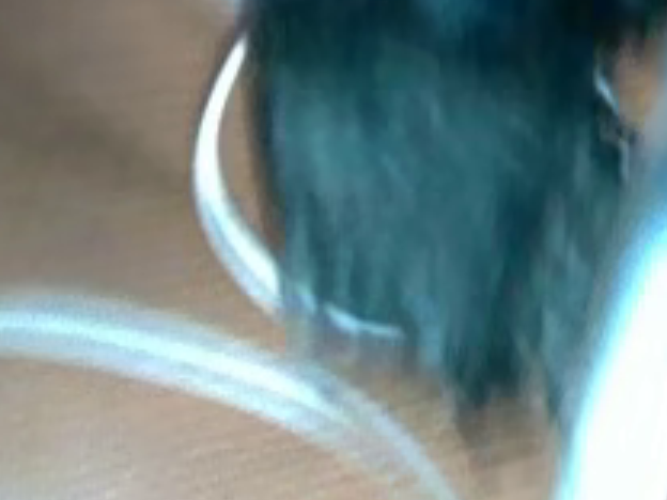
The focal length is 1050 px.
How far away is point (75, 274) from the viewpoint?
0.801ft

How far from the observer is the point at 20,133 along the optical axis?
24.4 cm

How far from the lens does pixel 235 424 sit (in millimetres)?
253

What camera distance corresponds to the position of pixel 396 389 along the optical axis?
269 millimetres

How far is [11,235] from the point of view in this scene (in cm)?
24.0

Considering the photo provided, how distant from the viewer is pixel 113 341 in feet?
0.805

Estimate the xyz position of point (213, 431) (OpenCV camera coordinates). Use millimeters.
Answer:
(-27, 42, 251)

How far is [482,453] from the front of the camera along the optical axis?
27.7 cm

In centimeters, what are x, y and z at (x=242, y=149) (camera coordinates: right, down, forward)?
(-2.1, -2.5, 26.3)

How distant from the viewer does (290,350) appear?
0.260 m

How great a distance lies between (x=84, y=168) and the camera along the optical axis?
24.8 centimetres

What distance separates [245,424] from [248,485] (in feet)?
0.047

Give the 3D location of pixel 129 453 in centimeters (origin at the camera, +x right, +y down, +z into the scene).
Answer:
(-4.4, 4.6, 24.3)
